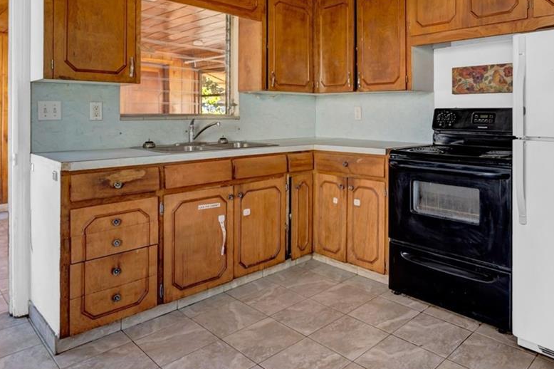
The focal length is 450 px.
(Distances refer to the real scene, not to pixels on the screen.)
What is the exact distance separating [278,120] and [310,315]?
1.77 m

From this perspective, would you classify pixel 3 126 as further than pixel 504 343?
Yes

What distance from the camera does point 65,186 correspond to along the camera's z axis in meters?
2.26

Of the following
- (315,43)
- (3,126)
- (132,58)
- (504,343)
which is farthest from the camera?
(3,126)

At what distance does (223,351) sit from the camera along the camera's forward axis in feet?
7.63

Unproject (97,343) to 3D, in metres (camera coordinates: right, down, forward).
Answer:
(-0.86, 0.75, 2.48)

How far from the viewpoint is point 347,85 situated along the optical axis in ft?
10.9

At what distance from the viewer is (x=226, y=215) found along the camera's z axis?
2876mm

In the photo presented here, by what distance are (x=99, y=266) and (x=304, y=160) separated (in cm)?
147

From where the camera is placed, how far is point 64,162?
7.29 feet

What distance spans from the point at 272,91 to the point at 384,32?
3.19 ft

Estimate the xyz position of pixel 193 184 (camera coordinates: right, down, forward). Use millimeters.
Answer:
(-460, -23, 2683)

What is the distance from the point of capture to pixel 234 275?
300cm

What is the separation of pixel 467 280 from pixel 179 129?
7.05 feet

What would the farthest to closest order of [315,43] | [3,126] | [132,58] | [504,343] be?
[3,126], [315,43], [132,58], [504,343]

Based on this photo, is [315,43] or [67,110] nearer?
[67,110]

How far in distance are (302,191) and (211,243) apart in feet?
2.62

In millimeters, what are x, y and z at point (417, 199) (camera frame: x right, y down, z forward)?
(860, 78, 2626)

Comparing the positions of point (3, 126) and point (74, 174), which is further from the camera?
point (3, 126)

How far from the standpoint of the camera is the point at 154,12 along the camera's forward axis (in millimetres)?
2923

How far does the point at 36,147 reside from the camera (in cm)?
272

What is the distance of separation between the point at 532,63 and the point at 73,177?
2.24 metres

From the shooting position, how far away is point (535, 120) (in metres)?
1.93
